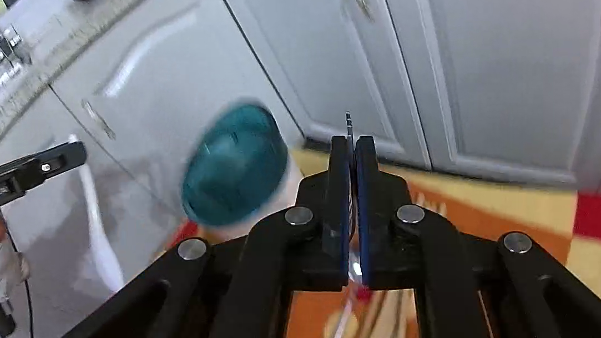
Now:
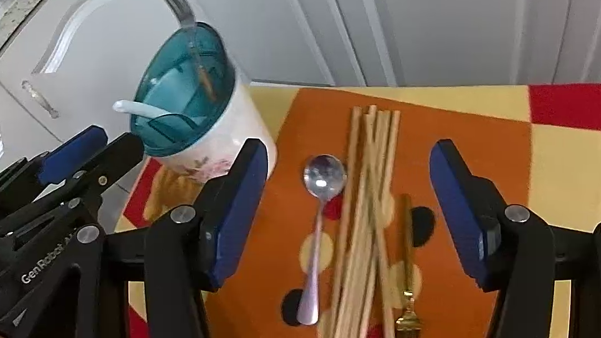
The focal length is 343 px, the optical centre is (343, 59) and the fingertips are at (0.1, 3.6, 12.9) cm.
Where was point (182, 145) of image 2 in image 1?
[228, 213]
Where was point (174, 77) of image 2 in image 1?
[229, 147]
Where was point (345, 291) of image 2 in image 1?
out of view
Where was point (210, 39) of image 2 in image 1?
[264, 116]
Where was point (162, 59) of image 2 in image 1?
[219, 126]
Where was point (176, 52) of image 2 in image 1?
[233, 121]
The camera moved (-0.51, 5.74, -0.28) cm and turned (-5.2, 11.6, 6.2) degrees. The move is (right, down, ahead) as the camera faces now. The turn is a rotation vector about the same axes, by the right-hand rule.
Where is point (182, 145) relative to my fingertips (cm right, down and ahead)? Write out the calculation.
Same point in image 1: (228, 213)
Lens distortion: too large to triangulate
Estimated depth ≈ 24.1 cm
Right of the camera ≈ -12.6 cm
Down from the camera ≈ 6.7 cm
Offset = (right, down, depth) - fingertips = (-12.6, 6.7, 24.1) - (0.1, 3.6, 12.9) = (-12.7, 3.1, 11.2) cm
Would the fingertips close on that exact spot? no
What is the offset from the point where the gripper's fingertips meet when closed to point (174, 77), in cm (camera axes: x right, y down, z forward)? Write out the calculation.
Same point in image 1: (229, 147)
Lens distortion: too large to triangulate
Estimated depth ≈ 32.2 cm
Right of the camera ≈ -17.4 cm
Down from the camera ≈ 1.9 cm
Offset = (right, down, depth) - fingertips = (-17.4, 1.9, 32.2) - (0.1, 3.6, 12.9) = (-17.5, -1.7, 19.3) cm
Would the fingertips close on that exact spot? no
